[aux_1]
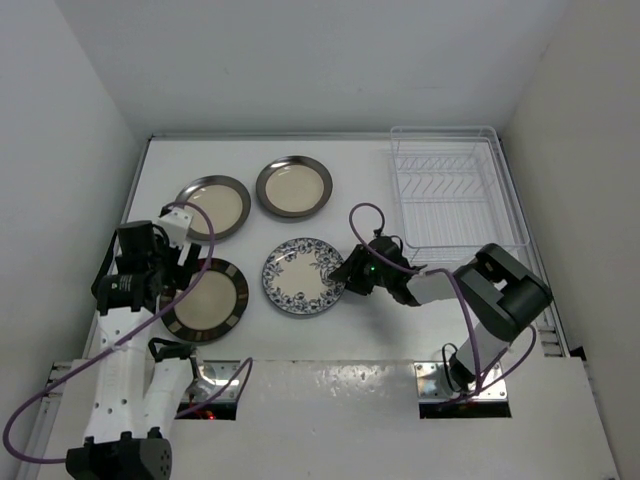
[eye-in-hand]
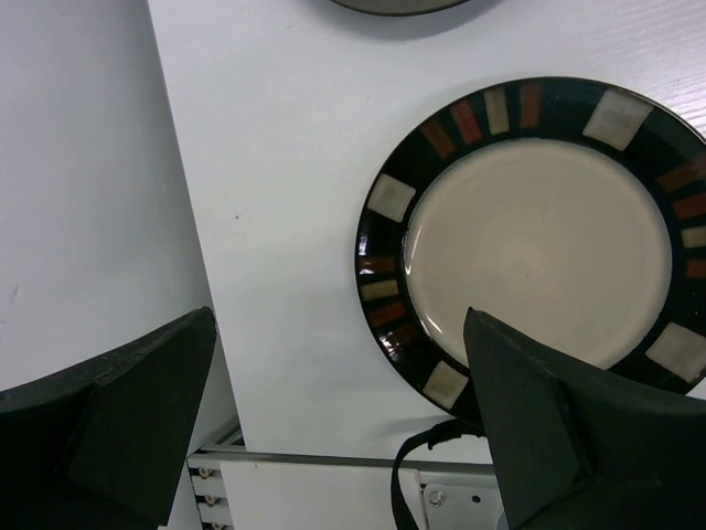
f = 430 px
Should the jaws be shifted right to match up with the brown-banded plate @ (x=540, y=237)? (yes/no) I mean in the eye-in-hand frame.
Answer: Yes
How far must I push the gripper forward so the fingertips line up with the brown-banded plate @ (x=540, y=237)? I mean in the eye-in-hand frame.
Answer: Approximately 10.9 cm
